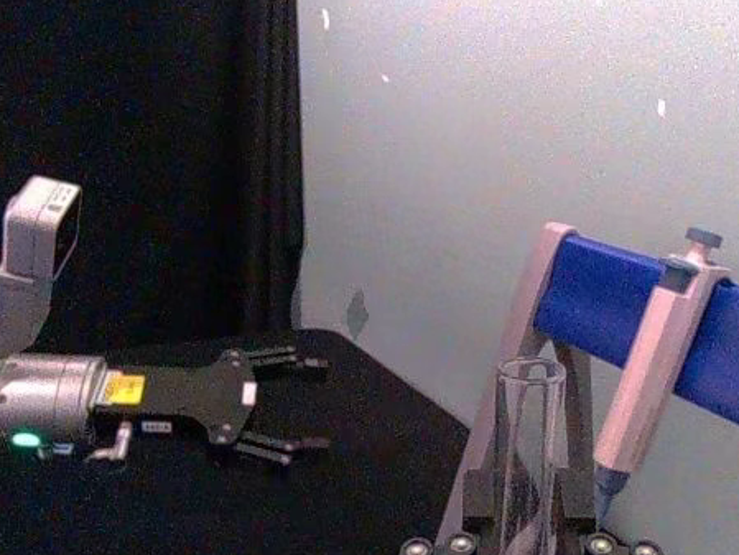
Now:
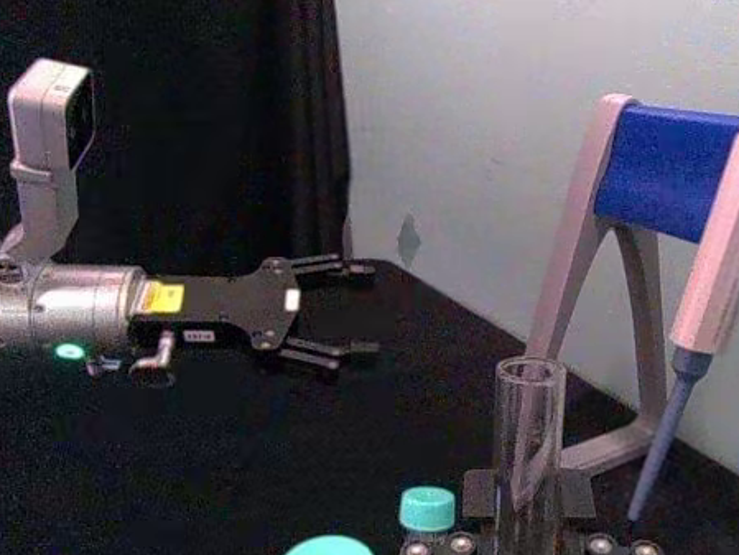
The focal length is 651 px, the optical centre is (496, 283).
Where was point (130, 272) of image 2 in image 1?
[94, 363]
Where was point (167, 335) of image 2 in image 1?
[125, 426]
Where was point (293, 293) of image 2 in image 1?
[250, 387]
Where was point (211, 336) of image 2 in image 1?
[168, 428]
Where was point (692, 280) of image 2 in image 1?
[615, 405]
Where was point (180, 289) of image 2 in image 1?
[140, 380]
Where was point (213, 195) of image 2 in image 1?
[164, 260]
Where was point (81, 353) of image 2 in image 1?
[36, 441]
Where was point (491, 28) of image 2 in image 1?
[448, 132]
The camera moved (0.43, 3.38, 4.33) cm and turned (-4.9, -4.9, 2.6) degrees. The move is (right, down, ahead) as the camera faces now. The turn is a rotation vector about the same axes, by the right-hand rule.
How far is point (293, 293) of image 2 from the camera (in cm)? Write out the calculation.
Match in image 1: (250, 387)
Lens distortion: small
With the camera's turn undone = (250, 387) rotated by (4.9, 4.9, -2.6) degrees = (317, 338)
Shift in y = 338 - 293 = 45 px
Pixels from centre = 338 - 283 = 55 px
Depth = (focal length * move down - pixels from centre * move ahead) / shift = (651 * 3.38 - 55 * 4.33) / 45 = (2200.38 - 238.15) / 45 = 1962.23 / 45 = 43.6 cm
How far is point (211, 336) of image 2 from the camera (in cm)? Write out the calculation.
Match in image 1: (168, 428)
Lens distortion: small
With the camera's turn undone = (168, 428) rotated by (4.9, 4.9, -2.6) degrees = (245, 379)
Shift in y = 379 - 336 = 43 px
Pixels from centre = 379 - 283 = 96 px
Depth = (focal length * move down - pixels from centre * move ahead) / shift = (651 * 3.38 - 96 * 4.33) / 43 = (2200.38 - 415.68) / 43 = 1784.7 / 43 = 41.5 cm
